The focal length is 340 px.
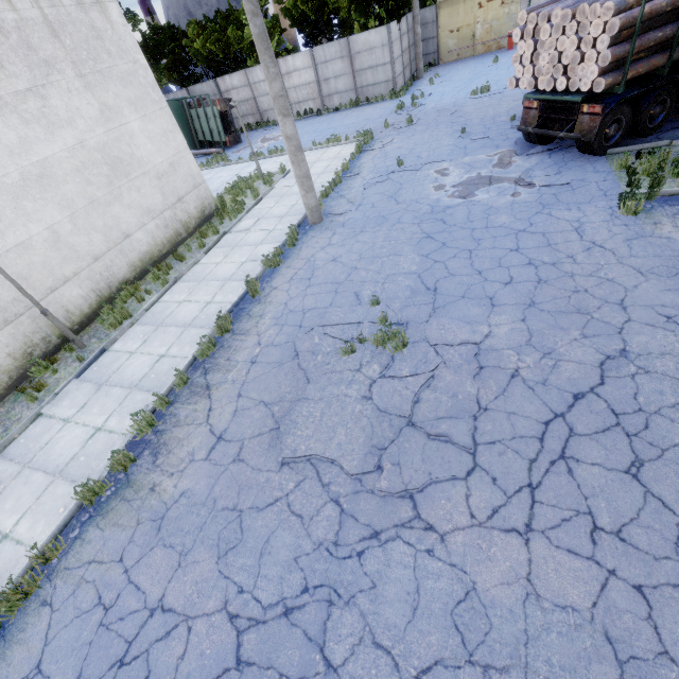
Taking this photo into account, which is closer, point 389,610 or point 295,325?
point 389,610

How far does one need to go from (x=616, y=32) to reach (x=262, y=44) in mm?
8178

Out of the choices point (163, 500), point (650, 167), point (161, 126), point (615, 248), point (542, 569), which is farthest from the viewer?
point (161, 126)

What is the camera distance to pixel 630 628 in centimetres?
316

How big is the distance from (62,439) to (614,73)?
49.4ft

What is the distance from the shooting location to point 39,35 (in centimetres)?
867

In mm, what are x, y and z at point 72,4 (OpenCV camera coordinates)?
(-7313, -9174, 9305)

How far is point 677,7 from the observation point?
7.86 m

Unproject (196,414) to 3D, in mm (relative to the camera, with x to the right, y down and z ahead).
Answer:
(-2714, 1423, 6457)

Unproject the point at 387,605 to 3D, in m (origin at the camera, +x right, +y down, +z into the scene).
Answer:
(0.53, 2.91, 3.72)

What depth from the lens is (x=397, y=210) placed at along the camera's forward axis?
10.6 m

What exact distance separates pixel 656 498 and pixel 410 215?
8526 mm

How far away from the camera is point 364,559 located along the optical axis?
4.08 meters

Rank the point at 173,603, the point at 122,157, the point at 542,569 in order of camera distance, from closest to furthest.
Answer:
the point at 542,569
the point at 173,603
the point at 122,157

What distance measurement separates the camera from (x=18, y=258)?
8.52 m

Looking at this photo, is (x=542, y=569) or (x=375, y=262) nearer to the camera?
(x=542, y=569)

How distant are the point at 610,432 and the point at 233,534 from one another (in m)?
5.21

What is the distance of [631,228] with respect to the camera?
7277mm

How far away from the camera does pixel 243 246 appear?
11.5 meters

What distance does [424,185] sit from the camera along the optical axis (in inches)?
454

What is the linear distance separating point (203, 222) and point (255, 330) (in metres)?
8.41

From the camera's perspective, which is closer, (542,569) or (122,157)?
(542,569)

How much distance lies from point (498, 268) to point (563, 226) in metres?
2.16
